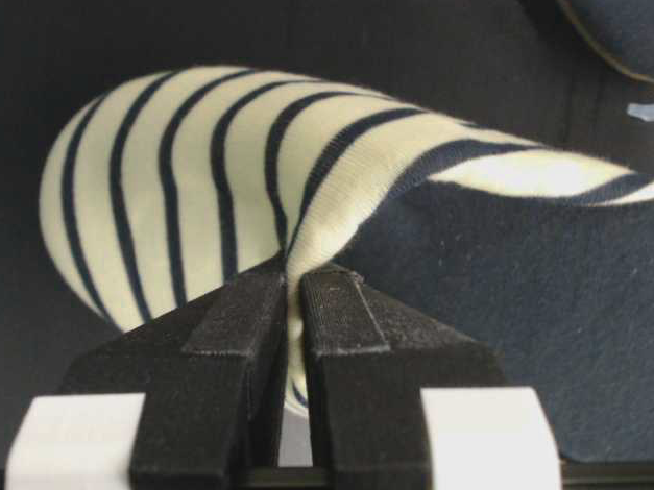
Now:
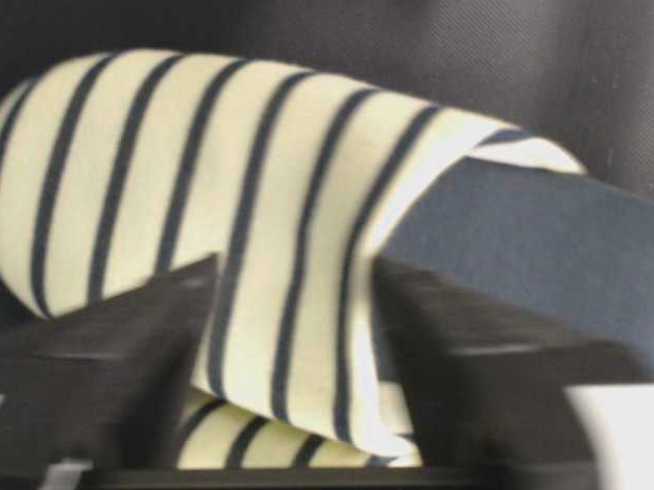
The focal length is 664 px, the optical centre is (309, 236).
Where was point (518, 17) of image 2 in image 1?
out of view
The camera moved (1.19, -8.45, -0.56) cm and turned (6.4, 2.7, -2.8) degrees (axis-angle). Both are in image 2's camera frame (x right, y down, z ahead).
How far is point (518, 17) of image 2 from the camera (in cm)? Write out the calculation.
Same point in image 1: out of view, so can't triangulate
Estimated depth ~ 20.6 cm
